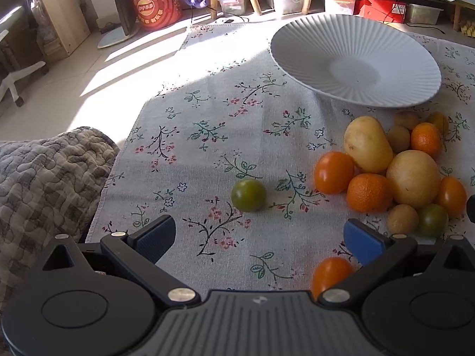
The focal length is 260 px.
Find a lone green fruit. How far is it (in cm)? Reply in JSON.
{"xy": [249, 195], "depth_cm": 19.4}
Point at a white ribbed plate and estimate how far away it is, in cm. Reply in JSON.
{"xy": [356, 68], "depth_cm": 30.4}
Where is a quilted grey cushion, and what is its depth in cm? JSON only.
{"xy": [35, 192], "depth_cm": 19.4}
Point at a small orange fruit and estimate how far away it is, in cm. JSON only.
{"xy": [333, 273], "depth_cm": 14.9}
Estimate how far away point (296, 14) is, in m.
1.098
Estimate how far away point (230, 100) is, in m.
0.284
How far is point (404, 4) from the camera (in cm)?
93.8
